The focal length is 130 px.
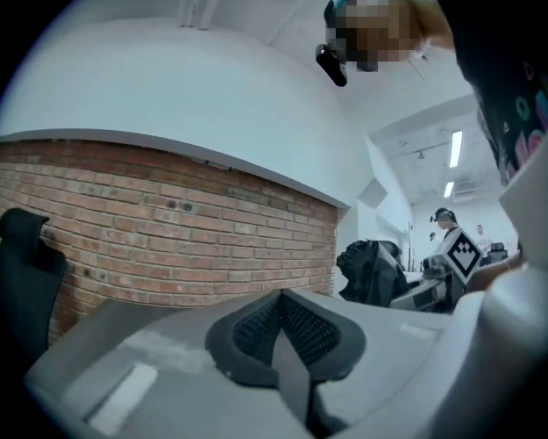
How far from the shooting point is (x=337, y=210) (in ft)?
3.574

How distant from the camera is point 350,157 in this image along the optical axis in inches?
40.06

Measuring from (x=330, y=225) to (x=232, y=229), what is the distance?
0.773 metres

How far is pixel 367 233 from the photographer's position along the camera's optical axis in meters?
0.975

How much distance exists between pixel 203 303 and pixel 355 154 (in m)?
1.464

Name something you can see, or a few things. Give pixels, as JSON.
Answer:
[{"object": "umbrella", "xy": [371, 271]}]

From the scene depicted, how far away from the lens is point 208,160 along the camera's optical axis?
0.541 meters

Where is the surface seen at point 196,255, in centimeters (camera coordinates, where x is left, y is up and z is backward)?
(33.3, -15.3, -51.6)

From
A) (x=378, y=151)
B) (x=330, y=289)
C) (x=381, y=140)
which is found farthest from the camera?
(x=378, y=151)

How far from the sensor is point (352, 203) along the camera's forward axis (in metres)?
0.960

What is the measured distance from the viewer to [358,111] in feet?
3.352

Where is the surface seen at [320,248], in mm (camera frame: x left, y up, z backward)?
(-338, -208, -921)

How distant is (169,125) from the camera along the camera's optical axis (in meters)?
0.381

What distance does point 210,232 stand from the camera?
1.839 feet

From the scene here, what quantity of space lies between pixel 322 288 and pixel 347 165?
3.388 feet

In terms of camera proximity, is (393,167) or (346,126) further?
(393,167)

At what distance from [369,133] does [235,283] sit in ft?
5.208

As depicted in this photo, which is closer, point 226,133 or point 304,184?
point 226,133
